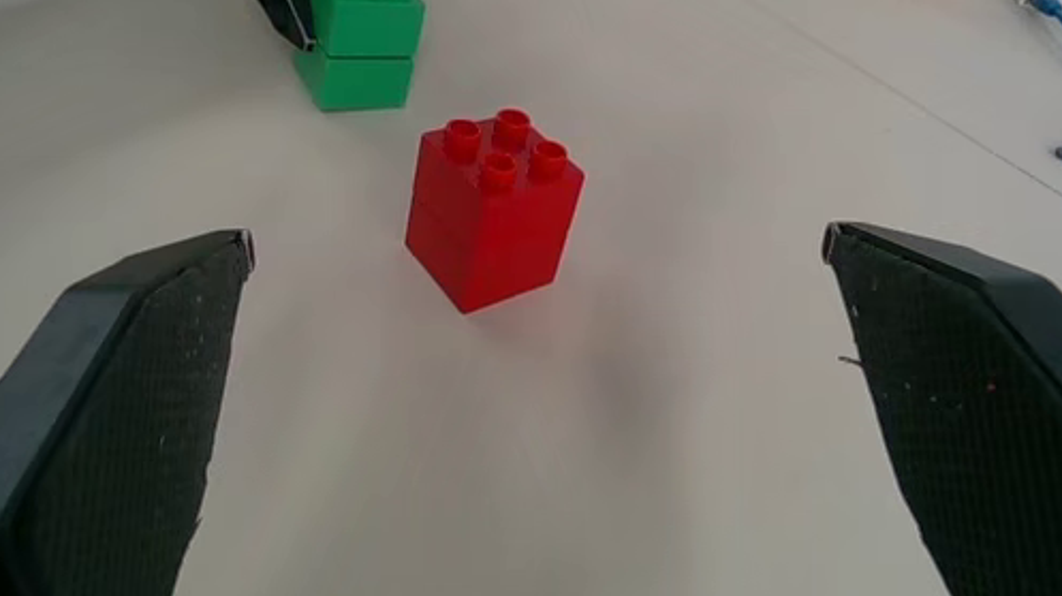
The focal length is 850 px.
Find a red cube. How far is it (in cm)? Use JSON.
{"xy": [490, 206], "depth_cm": 19.8}
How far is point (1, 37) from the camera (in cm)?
27.8
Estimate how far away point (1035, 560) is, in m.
0.065
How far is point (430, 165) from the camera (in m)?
0.214
